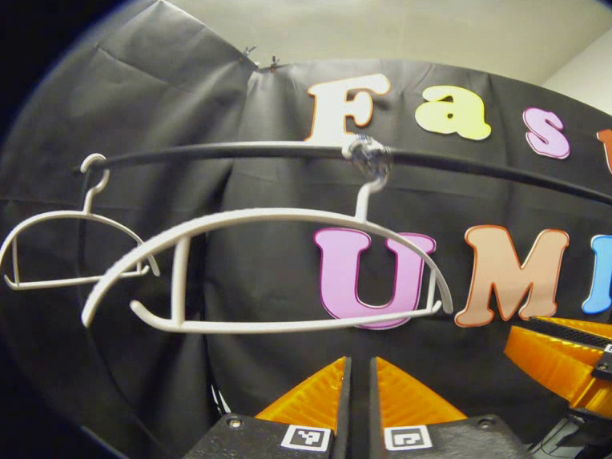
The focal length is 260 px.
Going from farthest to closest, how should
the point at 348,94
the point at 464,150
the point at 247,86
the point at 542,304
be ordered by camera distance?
the point at 247,86
the point at 348,94
the point at 464,150
the point at 542,304

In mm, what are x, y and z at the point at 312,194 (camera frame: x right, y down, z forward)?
(16, -105, 669)

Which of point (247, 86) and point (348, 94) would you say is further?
point (247, 86)

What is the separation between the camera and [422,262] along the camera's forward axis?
53.8cm

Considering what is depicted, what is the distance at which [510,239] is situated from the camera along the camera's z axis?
1.484 ft

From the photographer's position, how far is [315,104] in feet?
2.39

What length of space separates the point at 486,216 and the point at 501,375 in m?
0.49

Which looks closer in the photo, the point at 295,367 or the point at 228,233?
the point at 295,367

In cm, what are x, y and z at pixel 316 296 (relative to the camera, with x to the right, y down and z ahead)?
(2.0, 18.8, 61.2)

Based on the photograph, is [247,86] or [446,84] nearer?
[446,84]

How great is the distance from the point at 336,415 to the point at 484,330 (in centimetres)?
59.7

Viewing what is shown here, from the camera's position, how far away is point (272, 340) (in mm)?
619

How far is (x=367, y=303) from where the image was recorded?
1.893 ft

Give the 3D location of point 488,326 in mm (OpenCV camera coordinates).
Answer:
(425, 269, 458)

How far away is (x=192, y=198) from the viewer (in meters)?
0.67

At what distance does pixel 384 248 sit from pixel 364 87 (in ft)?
1.86

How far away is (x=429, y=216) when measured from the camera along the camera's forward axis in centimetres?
54.5

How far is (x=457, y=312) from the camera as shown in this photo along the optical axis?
487 mm

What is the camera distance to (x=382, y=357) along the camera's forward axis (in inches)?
20.93

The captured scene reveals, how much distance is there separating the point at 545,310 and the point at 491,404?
33.9cm

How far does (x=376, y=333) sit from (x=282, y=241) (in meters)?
0.35

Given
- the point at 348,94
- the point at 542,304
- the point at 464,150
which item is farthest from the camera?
the point at 348,94

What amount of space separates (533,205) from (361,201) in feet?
1.88
